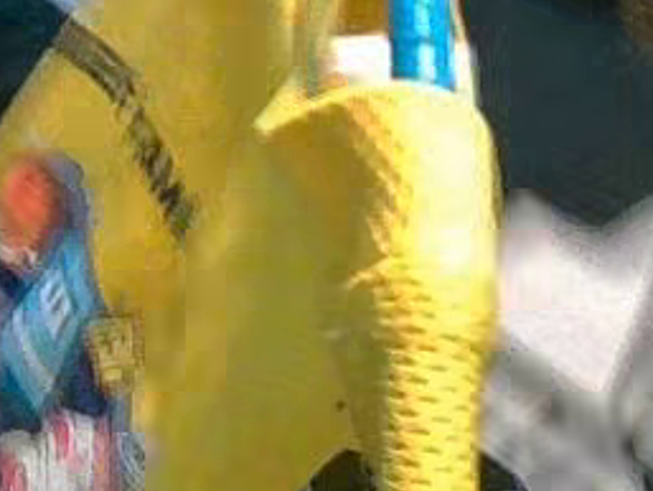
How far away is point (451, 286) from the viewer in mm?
79

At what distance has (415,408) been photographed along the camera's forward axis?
0.078 m

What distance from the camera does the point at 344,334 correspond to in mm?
81

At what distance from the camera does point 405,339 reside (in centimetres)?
7.9

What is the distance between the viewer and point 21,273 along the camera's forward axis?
277 millimetres

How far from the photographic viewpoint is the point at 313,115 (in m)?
0.092
